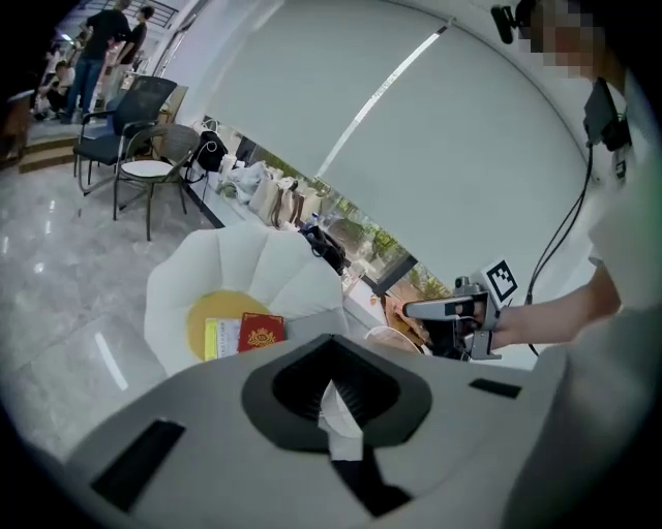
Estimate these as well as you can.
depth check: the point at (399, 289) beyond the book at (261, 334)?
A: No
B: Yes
B
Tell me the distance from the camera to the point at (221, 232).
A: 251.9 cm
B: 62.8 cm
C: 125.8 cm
B
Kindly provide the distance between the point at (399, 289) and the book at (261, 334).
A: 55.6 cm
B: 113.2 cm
B
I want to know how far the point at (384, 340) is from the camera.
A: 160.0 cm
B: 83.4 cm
B
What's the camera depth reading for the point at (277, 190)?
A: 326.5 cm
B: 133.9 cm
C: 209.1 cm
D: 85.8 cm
D
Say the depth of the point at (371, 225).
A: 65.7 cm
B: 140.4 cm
B
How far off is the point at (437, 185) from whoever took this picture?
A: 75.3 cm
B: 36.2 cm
A
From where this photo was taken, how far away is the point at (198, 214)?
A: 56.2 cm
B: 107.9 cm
B
